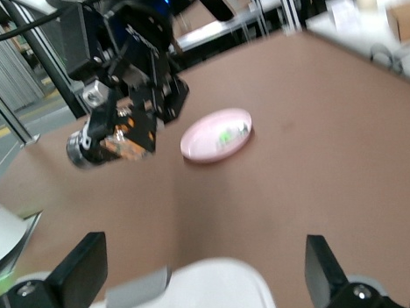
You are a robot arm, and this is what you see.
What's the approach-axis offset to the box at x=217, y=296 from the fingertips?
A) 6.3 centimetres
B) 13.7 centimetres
B
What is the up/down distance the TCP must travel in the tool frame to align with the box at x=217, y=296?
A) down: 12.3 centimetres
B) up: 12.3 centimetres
A
